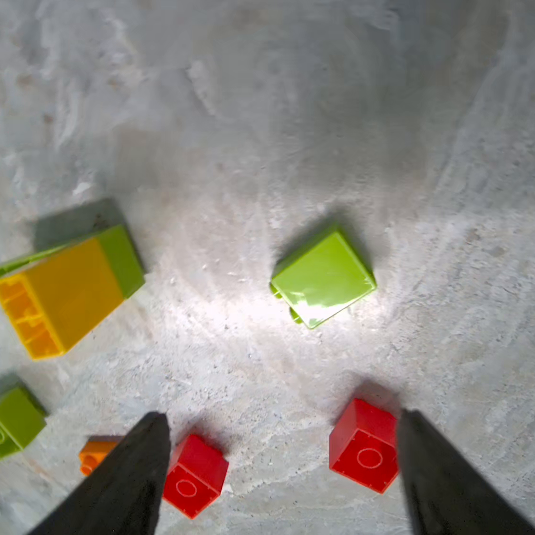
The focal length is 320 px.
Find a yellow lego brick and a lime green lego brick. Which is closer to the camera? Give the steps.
Yellow lego brick: pixel (56, 298), depth ≈ 12.3 cm
Lime green lego brick: pixel (6, 424), depth ≈ 19.5 cm
Compare the depths: 12.3 < 19.5
Answer: yellow lego brick
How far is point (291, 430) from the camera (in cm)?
19.7
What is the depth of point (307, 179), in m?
0.15
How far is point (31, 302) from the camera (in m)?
0.12
